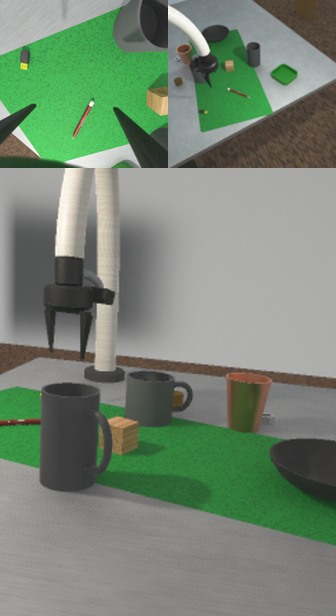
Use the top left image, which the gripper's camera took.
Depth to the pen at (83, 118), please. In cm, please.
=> Approximately 21.3 cm.
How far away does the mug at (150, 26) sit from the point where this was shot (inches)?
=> Roughly 6.4 in.
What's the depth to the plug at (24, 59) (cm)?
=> That's 17.1 cm.
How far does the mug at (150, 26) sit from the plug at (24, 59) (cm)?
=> I get 23.6 cm.
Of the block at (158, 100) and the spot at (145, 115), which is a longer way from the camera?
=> That's the spot at (145, 115).
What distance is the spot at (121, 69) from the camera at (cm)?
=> Maybe 18.9 cm.
